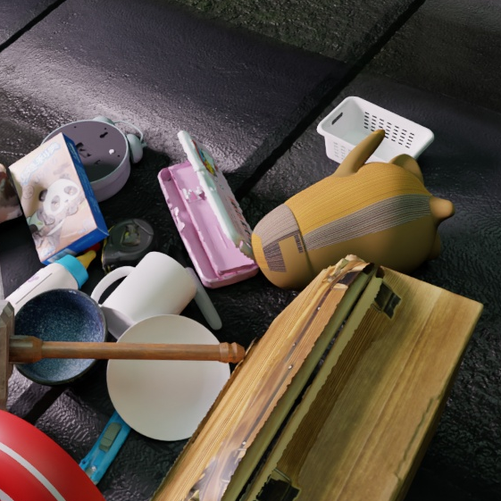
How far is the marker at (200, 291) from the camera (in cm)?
97.9
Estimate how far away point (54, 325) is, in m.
0.890
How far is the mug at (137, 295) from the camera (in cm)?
94.7
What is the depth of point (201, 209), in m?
0.956
